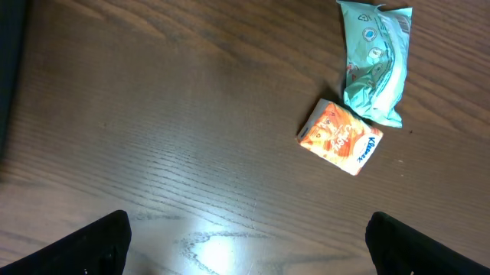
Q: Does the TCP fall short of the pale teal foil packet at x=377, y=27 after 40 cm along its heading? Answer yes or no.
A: No.
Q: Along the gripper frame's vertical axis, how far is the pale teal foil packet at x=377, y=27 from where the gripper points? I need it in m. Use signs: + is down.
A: -0.064
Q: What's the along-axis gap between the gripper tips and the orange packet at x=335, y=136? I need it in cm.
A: 15.2
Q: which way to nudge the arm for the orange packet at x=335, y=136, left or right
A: right
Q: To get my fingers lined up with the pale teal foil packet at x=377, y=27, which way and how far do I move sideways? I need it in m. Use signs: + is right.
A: 0.121
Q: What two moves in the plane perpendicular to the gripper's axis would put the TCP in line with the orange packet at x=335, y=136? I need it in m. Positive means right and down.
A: 0.088, 0.035
